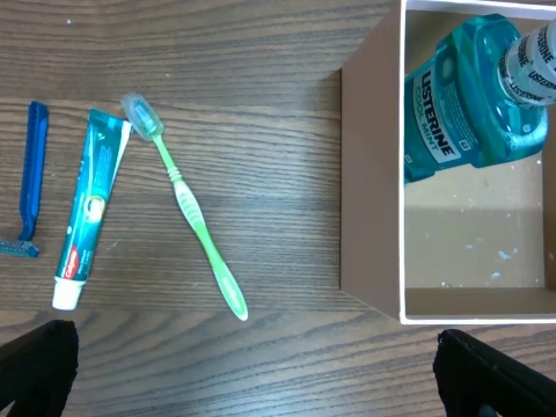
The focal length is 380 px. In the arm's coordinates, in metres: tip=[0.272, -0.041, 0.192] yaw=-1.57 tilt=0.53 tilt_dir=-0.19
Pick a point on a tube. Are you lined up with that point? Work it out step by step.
Tube: at (108, 129)
Where the gripper would land: (225, 269)
Gap right in the picture ≈ -0.087 m
Gap up in the picture ≈ 0.103 m
Picture right, in the arm's axes = (cos(yaw), sin(yaw)) = (cos(-1.57), sin(-1.57)) = (0.001, -1.000)
Picture up, in the arm's axes = (-sin(yaw), cos(yaw)) = (1.000, 0.001)
Move = gap right × picture right + gap up × picture up = -0.087 × (0.001, -1.000) + 0.103 × (1.000, 0.001) = (0.103, 0.087) m
Goal = tip + move = (0.272, -0.041) + (0.103, 0.087) = (0.375, 0.046) m
Distance to move = √(0.103² + 0.087²) = 0.135 m
Lined up (within 0.02 m)? 0.135 ≥ 0.02, so no
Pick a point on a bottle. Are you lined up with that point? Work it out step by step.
Bottle: at (497, 74)
Where the gripper would land: (225, 269)
Gap right in the picture ≈ 0.125 m
Gap up in the picture ≈ 0.106 m
Picture right, in the arm's axes = (cos(yaw), sin(yaw)) = (cos(-1.57), sin(-1.57)) = (0.001, -1.000)
Picture up, in the arm's axes = (-sin(yaw), cos(yaw)) = (1.000, 0.001)
Move = gap right × picture right + gap up × picture up = 0.125 × (0.001, -1.000) + 0.106 × (1.000, 0.001) = (0.106, -0.125) m
Goal = tip + move = (0.272, -0.041) + (0.106, -0.125) = (0.378, -0.166) m
Distance to move = √(0.106² + (-0.125)²) = 0.164 m
Lined up (within 0.02 m)? 0.164 ≥ 0.02, so no
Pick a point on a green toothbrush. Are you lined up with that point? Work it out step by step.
Green toothbrush: at (146, 123)
Where the gripper would land: (225, 269)
Gap right in the picture ≈ -0.059 m
Gap up in the picture ≈ 0.106 m
Picture right, in the arm's axes = (cos(yaw), sin(yaw)) = (cos(-1.57), sin(-1.57)) = (0.001, -1.000)
Picture up, in the arm's axes = (-sin(yaw), cos(yaw)) = (1.000, 0.001)
Move = gap right × picture right + gap up × picture up = -0.059 × (0.001, -1.000) + 0.106 × (1.000, 0.001) = (0.106, 0.059) m
Goal = tip + move = (0.272, -0.041) + (0.106, 0.059) = (0.378, 0.018) m
Distance to move = √(0.106² + 0.059²) = 0.121 m
Lined up (within 0.02 m)? 0.121 ≥ 0.02, so no
